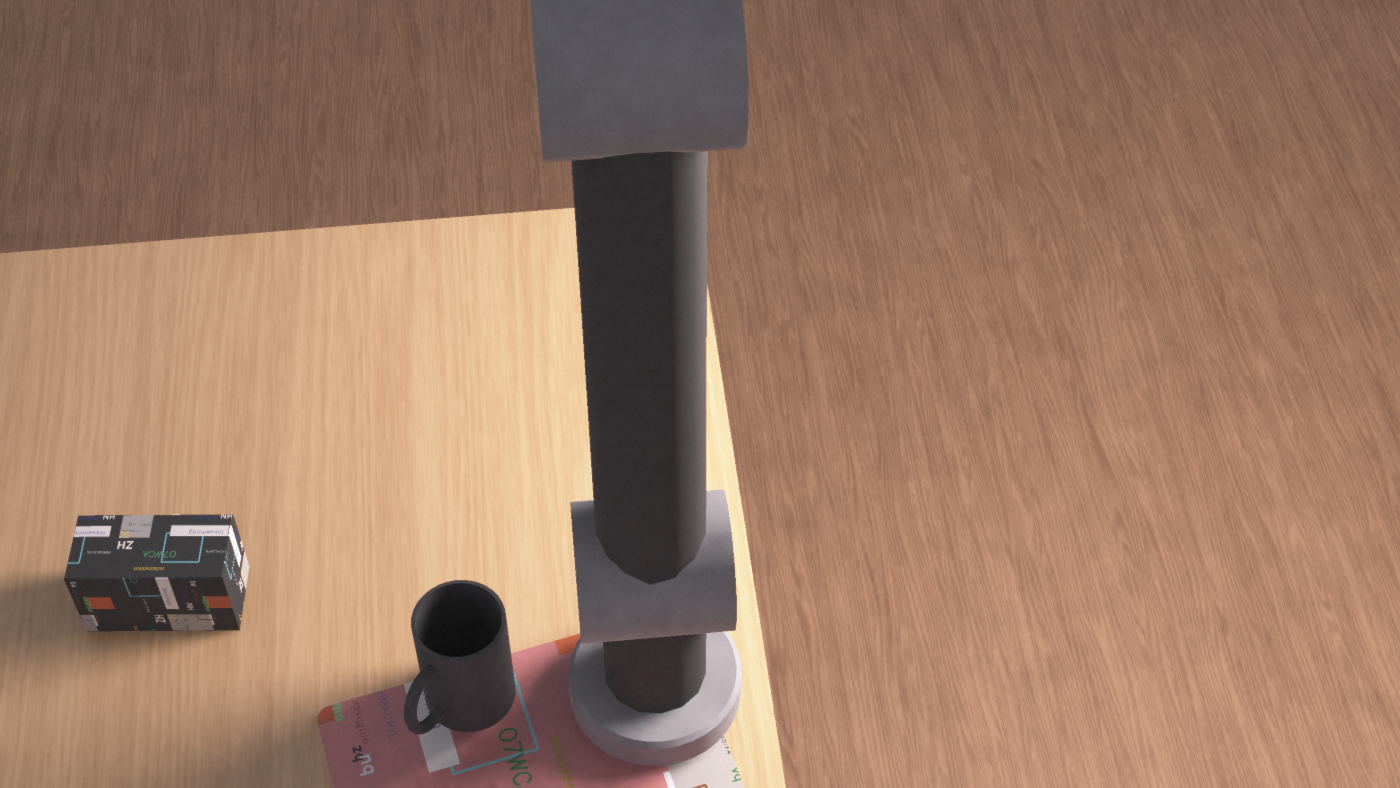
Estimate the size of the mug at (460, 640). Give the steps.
Physical size ≈ 12.2 cm
Opposite edges: (460, 580), (460, 731)
Size in the image = 731 - 580 = 151 px
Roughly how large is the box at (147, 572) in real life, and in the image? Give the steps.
Physical size ≈ 14.3 cm
Opposite edges: (65, 572), (248, 572)
Size in the image = 248 - 65 = 183 px
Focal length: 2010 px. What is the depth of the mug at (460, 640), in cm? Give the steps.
Distance = focal length · physical size / size in the image = 2010 · 12.2 / 151 = 162.4 cm
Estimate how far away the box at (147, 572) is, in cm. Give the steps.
Distance = focal length · physical size / size in the image = 2010 · 14.3 / 183 = 157.1 cm
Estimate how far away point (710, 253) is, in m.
2.978
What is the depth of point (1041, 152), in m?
3.113
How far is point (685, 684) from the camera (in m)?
1.536
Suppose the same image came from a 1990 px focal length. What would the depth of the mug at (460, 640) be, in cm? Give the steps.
Distance = focal length · physical size / size in the image = 1990 · 12.2 / 151 = 160.8 cm
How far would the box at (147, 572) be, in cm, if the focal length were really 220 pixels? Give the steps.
Distance = focal length · physical size / size in the image = 220 · 14.3 / 183 = 17.2 cm
